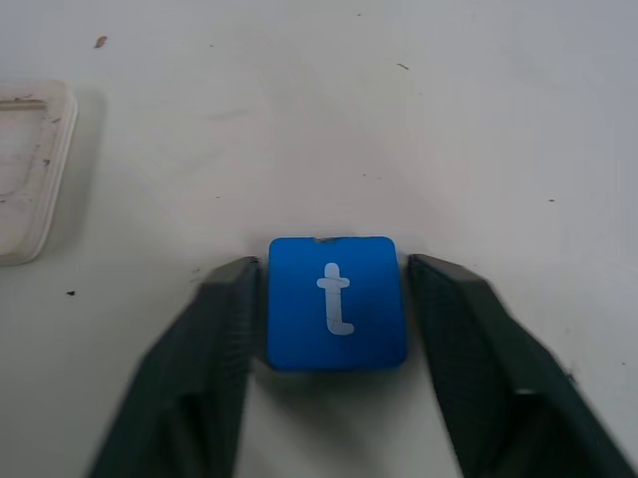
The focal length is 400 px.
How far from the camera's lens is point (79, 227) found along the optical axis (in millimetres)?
112

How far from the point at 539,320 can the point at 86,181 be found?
0.444 feet

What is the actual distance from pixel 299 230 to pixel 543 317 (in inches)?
2.74

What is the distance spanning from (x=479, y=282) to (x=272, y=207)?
0.200 ft

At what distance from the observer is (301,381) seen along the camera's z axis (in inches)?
3.74

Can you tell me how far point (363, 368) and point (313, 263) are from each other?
0.092 feet

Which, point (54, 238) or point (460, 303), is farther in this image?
point (54, 238)

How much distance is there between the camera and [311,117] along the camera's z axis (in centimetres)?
13.0

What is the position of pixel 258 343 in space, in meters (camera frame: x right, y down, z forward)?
(-0.014, 0.026, 0.100)

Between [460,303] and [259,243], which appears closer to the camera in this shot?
[460,303]

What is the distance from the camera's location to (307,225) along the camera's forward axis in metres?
0.11

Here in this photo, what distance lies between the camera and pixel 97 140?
12.4 centimetres

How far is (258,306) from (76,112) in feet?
0.29

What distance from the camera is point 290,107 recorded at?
132 mm

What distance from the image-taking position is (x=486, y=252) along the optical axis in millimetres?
111

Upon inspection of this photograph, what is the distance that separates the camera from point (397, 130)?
12.9 cm

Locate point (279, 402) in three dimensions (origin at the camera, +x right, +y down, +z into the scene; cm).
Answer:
(-0.8, 3.9, 9.3)

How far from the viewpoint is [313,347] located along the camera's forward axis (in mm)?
91

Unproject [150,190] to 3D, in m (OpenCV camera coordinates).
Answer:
(-0.049, -0.015, 0.118)

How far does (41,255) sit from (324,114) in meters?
0.10

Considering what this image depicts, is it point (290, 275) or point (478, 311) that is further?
point (290, 275)
